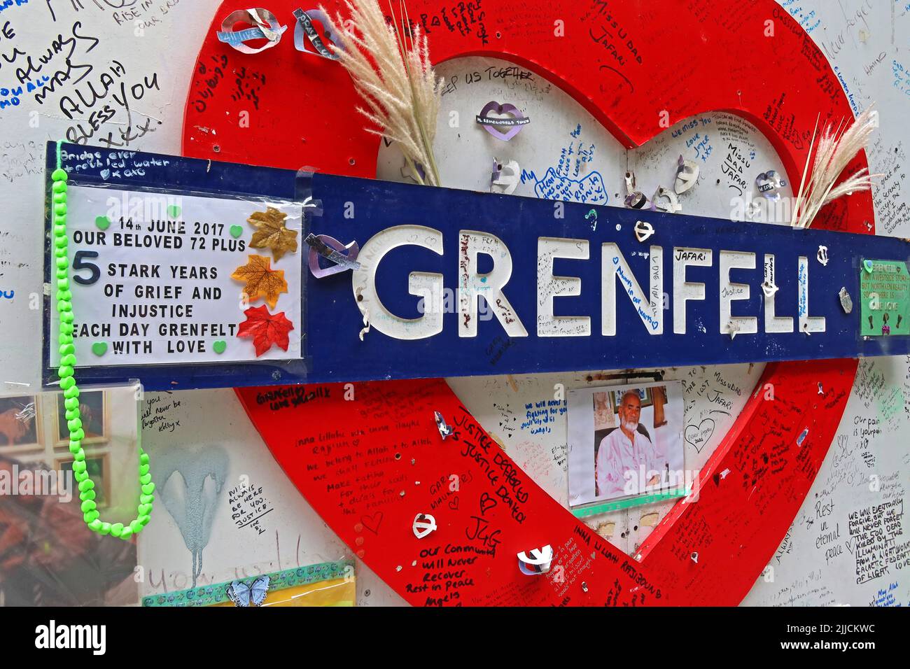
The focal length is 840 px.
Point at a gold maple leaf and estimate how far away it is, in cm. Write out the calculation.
Position in the image: (261, 279)
Edge pixels: (241, 265), (285, 292)
Size in the image = √((285 − 241)² + (292 − 265)²) = 52 px
True size ≈ 6.1 cm
Depth = focal length × true size / size in the image = 840 × 6.1 / 52 = 98.5 cm
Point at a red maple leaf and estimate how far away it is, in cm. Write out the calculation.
Position in the image: (264, 329)
Edge pixels: (240, 323), (287, 336)
Size in the image = √((287 − 240)² + (336 − 323)²) = 49 px
True size ≈ 5.7 cm
Depth = focal length × true size / size in the image = 840 × 5.7 / 49 = 97.7 cm
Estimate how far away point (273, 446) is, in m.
1.051
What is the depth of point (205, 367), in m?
0.967
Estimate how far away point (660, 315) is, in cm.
132.7
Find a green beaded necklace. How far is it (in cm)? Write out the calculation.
Position in the image: (73, 388)
Edge pixels: (59, 142), (114, 535)
Size in the image = √((114 − 59)² + (535 − 142)²) = 397 px
True size ≈ 41.9 cm
Depth = focal length × true size / size in the image = 840 × 41.9 / 397 = 88.7 cm
